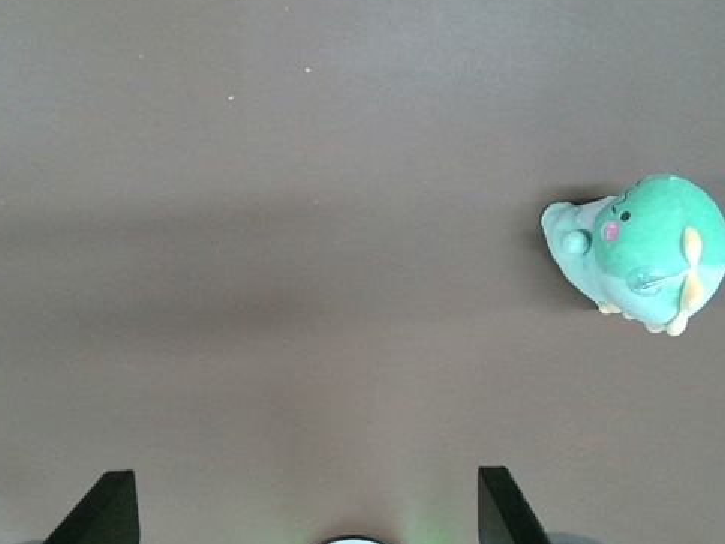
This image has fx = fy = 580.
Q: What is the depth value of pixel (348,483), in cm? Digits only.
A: 71.6
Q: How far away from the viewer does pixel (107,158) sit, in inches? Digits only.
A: 23.7
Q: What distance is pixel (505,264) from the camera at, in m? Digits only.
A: 0.643
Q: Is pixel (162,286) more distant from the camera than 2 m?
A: Nope.
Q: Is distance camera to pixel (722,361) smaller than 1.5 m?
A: Yep.
